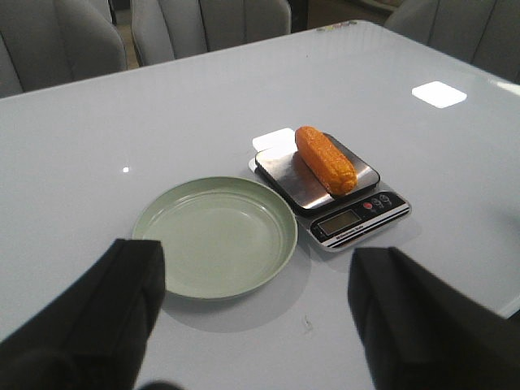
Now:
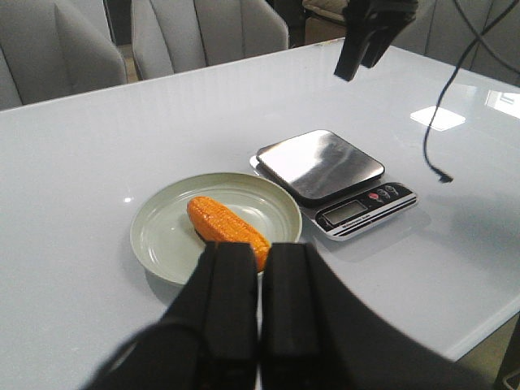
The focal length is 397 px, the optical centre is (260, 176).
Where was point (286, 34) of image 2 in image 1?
[288, 15]
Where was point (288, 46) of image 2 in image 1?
[290, 29]
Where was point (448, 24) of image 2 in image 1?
[454, 12]
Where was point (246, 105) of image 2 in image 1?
[246, 98]
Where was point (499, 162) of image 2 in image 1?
[493, 168]
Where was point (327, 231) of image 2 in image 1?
[321, 242]
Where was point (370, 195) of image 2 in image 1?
[364, 204]
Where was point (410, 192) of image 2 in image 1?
[403, 202]
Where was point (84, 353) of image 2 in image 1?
hidden
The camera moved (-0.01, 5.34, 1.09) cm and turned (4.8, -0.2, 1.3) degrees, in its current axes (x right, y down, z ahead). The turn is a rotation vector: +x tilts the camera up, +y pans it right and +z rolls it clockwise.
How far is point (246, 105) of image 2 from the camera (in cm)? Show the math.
Match in image 1: (246, 98)
Lens distortion: small
With the camera's turn undone = (246, 98) rotated by (-4.8, 0.2, -1.3) degrees = (246, 132)
Disparity in y = 132 - 105 = 27 px
Pixels from centre = 132 - 176 = -44 px
Depth = (focal length × move down - pixels from centre × move ahead) / disparity = (397 × 5.34 - (-44) × 1.09) / 27 = (2119.98 - (-47.96)) / 27 = 2167.94 / 27 = 80.3 cm
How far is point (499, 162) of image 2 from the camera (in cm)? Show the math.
Match in image 1: (493, 168)
Lens distortion: small
With the camera's turn undone = (493, 168) rotated by (-4.8, 0.2, -1.3) degrees = (495, 196)
Disparity in y = 196 - 162 = 34 px
Pixels from centre = 196 - 176 = 20 px
Depth = (focal length × move down - pixels from centre × move ahead) / disparity = (397 × 5.34 - 20 × 1.09) / 34 = (2119.98 - 21.8) / 34 = 2098.18 / 34 = 61.7 cm
